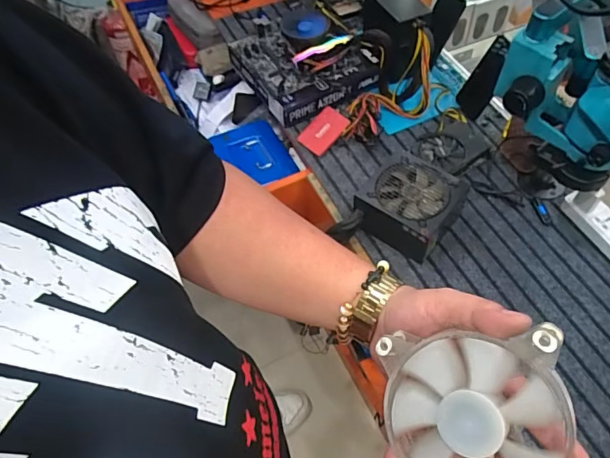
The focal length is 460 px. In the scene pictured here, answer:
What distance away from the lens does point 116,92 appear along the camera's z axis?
35.4 centimetres

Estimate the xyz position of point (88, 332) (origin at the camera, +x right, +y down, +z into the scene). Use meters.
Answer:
(-0.106, 0.052, 0.235)

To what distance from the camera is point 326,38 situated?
1.025 metres

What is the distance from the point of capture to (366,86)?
3.503 ft

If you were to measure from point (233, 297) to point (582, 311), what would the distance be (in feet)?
2.087

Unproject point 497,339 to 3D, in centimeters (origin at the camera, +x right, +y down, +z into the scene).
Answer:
(12.1, 7.0, 27.4)

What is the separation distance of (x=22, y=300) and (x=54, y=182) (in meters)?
0.064

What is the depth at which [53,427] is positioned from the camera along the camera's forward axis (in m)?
0.223

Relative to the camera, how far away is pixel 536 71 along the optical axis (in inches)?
26.92

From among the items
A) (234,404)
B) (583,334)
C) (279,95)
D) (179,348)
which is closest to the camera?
(179,348)

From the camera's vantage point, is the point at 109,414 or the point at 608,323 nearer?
the point at 109,414

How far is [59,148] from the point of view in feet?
0.845

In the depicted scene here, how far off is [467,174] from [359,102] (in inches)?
10.84

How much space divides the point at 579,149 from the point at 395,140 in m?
0.388

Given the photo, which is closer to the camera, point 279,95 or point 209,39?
point 279,95

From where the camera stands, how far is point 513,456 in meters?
0.269

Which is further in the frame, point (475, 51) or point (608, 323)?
point (475, 51)

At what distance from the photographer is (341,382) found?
1.470m

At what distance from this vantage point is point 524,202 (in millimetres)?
865

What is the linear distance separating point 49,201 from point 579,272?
2.736 feet

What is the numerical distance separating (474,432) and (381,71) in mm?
931

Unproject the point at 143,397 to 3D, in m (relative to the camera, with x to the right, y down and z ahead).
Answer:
(-0.091, 0.097, 0.264)

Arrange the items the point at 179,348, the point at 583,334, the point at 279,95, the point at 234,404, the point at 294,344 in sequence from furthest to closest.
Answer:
1. the point at 294,344
2. the point at 279,95
3. the point at 583,334
4. the point at 234,404
5. the point at 179,348
